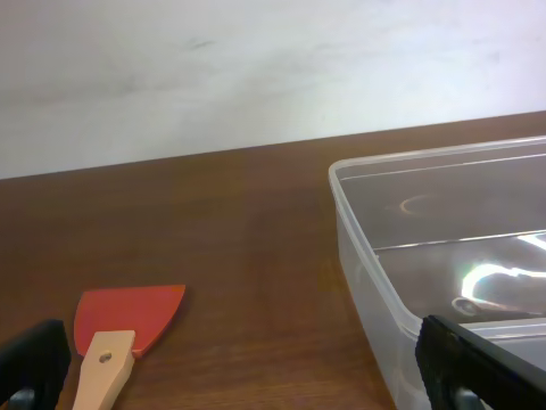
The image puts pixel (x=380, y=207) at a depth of 13.8 inches.
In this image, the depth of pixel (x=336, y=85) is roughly 23.0 inches.
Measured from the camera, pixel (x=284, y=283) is 13.6 inches away.
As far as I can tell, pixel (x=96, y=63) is 20.8 inches from the camera.
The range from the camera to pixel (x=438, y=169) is 13.2 inches.
